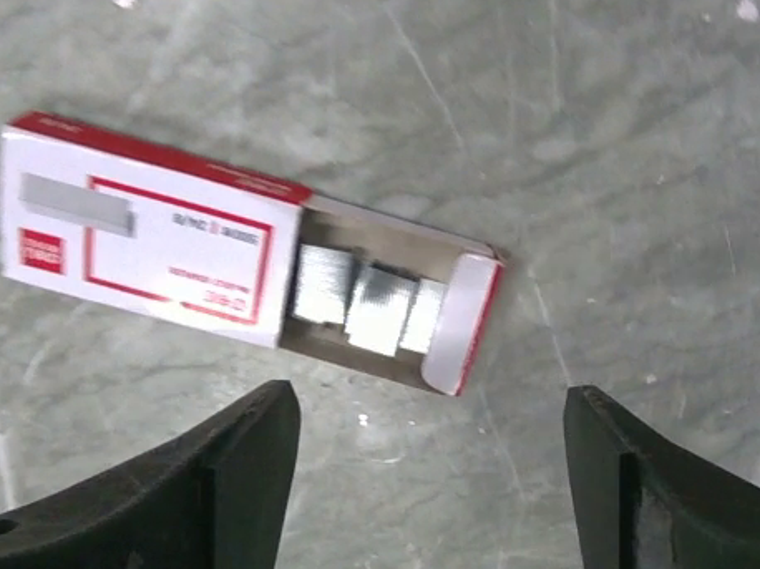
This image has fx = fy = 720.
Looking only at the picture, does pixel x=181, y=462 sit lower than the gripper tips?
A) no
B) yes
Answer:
B
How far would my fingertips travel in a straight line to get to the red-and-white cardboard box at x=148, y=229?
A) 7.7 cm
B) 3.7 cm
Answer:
A
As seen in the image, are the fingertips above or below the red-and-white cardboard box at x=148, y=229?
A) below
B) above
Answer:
A
